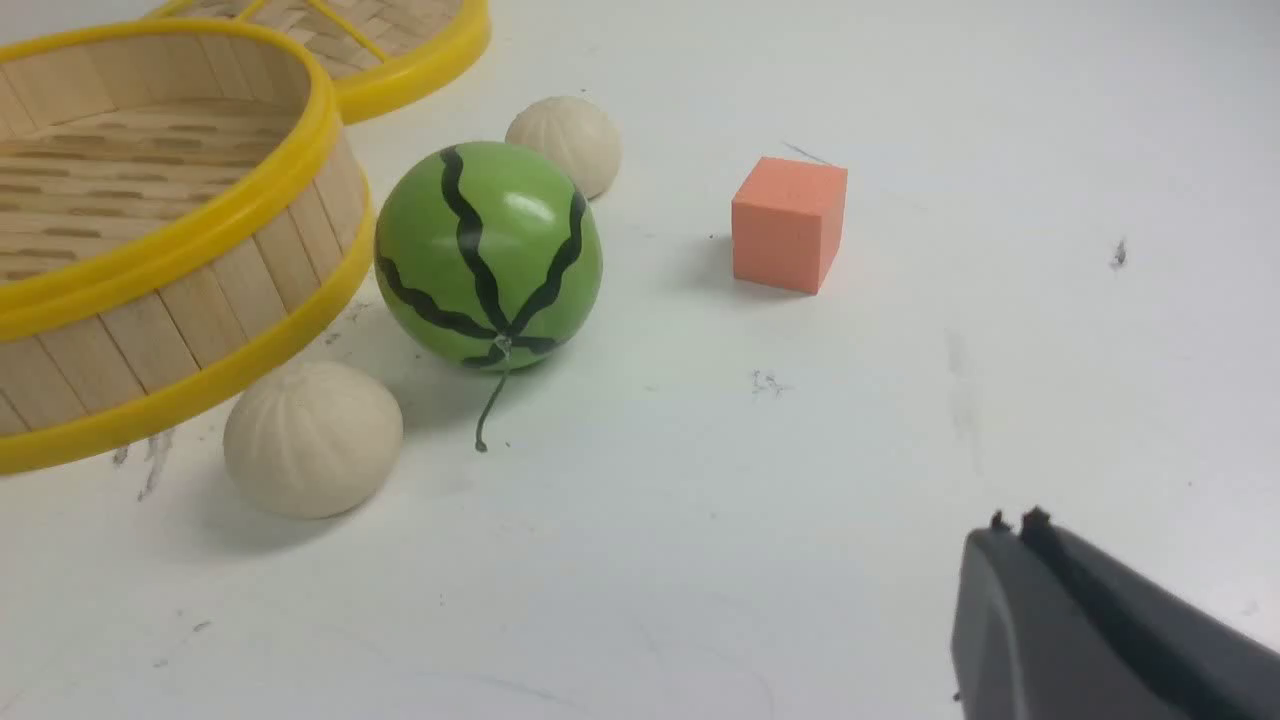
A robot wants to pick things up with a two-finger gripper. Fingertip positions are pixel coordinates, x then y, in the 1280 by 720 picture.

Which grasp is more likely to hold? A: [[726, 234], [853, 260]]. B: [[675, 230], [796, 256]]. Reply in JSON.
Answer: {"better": "A", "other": "finger_hits_object"}

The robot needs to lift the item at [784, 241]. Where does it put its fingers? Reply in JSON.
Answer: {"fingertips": [[721, 229], [864, 254]]}

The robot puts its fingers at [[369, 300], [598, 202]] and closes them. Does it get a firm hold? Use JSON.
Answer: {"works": true}

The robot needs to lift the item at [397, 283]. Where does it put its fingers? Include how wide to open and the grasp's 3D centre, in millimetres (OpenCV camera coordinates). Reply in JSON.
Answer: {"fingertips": [[359, 259], [615, 255]], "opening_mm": 85, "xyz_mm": [-56, -38, 293]}

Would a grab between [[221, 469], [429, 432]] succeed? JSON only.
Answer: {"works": true}

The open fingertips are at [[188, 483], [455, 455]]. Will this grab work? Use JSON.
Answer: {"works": true}

